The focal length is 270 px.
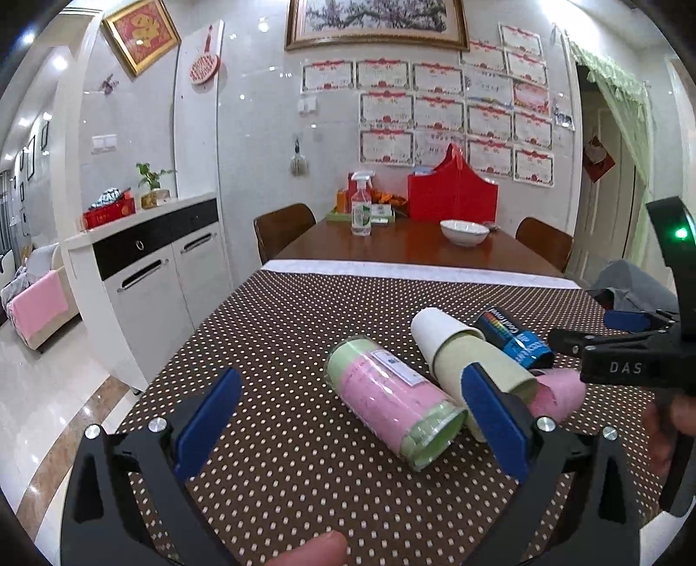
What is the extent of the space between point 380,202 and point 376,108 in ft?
1.652

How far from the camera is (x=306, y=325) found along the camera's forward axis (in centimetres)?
39.2

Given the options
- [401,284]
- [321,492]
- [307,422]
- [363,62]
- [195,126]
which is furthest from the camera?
[195,126]

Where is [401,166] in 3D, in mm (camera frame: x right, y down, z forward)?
(260, -616, 1210)

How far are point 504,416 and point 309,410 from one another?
8.67 inches

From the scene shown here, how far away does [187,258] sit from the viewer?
3.807ft

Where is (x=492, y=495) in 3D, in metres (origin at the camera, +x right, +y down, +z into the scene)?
(0.122, 0.174, 0.153)

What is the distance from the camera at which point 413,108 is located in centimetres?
106.9

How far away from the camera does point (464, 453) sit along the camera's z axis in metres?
0.199

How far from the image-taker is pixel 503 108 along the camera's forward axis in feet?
3.215

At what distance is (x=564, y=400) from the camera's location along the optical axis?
0.594 ft

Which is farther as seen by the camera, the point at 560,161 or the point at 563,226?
the point at 563,226

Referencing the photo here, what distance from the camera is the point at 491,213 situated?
1.065m

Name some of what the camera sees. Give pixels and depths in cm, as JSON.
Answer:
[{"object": "white cabinet", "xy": [144, 270], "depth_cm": 87.8}, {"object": "spray bottle", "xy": [360, 209], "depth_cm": 84.4}, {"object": "red box", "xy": [452, 191], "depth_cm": 105.6}, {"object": "pink-and-green cup", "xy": [391, 400], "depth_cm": 20.0}]

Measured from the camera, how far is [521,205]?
1.194m

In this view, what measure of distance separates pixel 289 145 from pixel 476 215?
98.8cm

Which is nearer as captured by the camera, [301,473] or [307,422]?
[301,473]

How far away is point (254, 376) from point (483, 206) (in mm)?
1157
